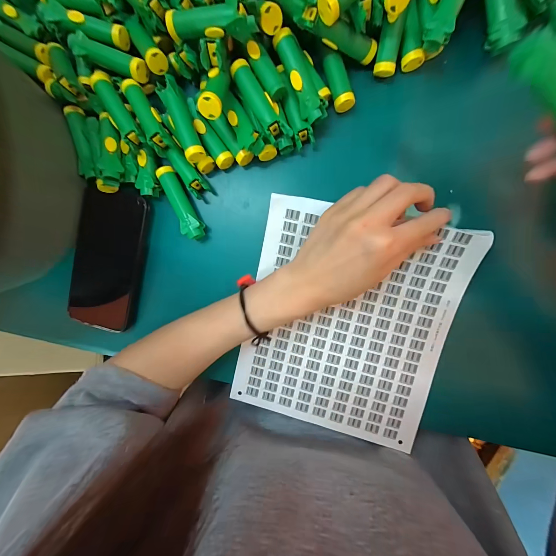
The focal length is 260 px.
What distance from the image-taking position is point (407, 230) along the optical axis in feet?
0.649

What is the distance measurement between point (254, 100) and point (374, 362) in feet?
0.954

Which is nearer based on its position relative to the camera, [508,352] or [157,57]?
[157,57]

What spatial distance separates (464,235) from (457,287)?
0.172 feet

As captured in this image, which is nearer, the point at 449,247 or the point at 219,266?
the point at 449,247

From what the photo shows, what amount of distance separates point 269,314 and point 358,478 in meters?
0.159

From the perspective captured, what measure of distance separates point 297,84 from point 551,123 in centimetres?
19.3

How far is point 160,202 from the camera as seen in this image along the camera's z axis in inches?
11.77

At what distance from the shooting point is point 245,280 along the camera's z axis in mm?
258

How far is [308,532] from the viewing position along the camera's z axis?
182mm

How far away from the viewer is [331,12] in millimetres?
199

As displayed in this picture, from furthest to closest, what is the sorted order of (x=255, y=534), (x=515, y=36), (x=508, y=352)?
(x=508, y=352), (x=515, y=36), (x=255, y=534)

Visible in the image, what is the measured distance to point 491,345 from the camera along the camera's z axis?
0.357m

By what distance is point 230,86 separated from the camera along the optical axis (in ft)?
0.813

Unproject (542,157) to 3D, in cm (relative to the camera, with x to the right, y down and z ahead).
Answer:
(18.5, -8.4, 17.8)

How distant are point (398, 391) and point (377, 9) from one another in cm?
35.4

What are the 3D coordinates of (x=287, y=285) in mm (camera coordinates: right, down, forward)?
(8, 7, 225)

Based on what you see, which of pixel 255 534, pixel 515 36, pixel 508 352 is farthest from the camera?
pixel 508 352

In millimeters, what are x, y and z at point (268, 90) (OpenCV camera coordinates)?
(-8, -175, 238)

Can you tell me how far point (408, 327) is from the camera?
0.271 meters

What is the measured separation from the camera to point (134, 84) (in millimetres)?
259

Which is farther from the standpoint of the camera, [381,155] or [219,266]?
[219,266]

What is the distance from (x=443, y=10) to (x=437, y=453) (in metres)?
0.422
